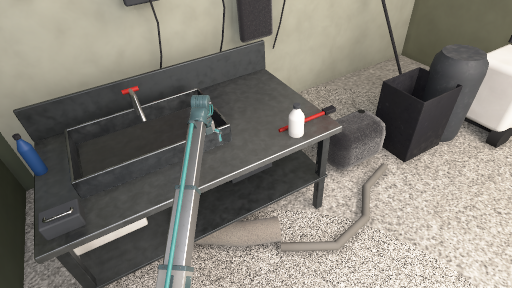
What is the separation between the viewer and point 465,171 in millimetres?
2776

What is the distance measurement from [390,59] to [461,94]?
1.964m

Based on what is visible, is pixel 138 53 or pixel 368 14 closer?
pixel 138 53

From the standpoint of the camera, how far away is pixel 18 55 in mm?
2323

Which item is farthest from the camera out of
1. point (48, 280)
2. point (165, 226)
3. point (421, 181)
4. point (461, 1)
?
point (461, 1)

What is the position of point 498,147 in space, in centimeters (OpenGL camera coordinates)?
(232.7, -3.4, -298.3)

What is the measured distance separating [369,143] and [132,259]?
2047 mm

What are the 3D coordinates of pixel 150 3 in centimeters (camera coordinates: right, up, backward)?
(-82.4, 109.7, -242.8)

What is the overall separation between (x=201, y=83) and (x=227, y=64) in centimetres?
25.6

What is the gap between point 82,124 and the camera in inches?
77.57

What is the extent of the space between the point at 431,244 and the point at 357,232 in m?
0.516

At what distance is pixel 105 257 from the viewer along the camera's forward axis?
1.907 meters

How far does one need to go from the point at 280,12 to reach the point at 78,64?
196.6cm

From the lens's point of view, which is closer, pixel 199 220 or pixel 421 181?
pixel 199 220

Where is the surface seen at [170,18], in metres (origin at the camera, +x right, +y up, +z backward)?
(-0.746, 1.095, -2.713)

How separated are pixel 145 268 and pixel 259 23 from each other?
7.579 feet

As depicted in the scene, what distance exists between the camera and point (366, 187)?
262.3 centimetres

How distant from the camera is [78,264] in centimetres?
161.5

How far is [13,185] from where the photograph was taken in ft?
8.844

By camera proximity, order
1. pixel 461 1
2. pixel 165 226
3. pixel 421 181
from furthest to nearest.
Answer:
pixel 461 1, pixel 421 181, pixel 165 226

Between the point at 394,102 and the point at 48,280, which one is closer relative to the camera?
the point at 48,280

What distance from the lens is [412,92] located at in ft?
10.157

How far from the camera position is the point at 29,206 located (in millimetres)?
2771
